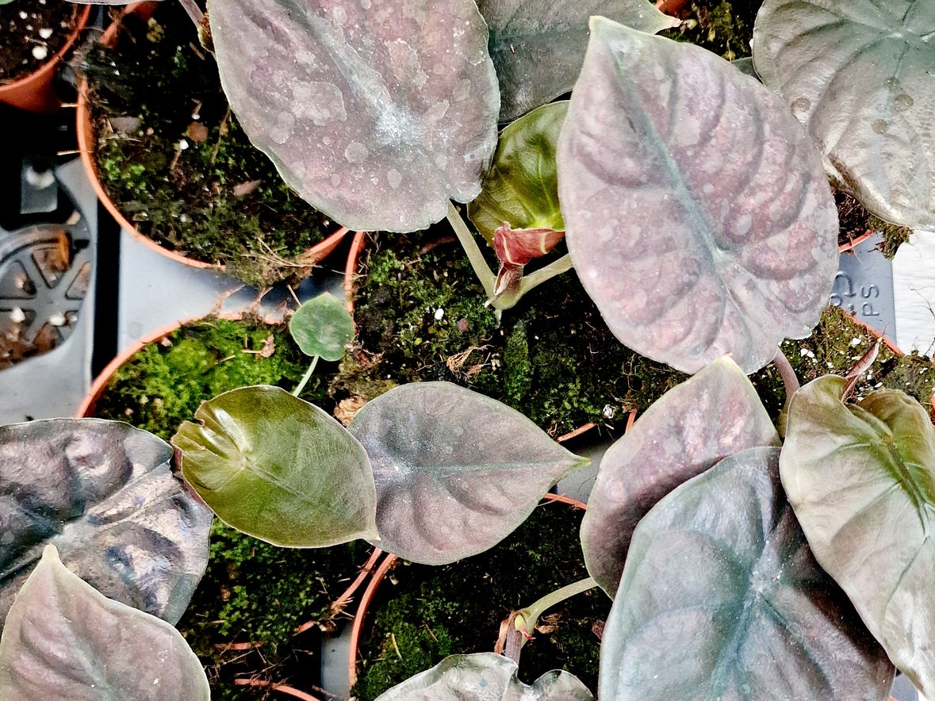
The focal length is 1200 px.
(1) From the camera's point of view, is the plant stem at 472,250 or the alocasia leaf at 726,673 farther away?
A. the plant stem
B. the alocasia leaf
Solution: A.
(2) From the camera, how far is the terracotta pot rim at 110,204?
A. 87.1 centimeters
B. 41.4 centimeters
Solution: B.
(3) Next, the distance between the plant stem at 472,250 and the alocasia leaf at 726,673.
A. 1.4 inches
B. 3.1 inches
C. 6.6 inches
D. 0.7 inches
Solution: C.
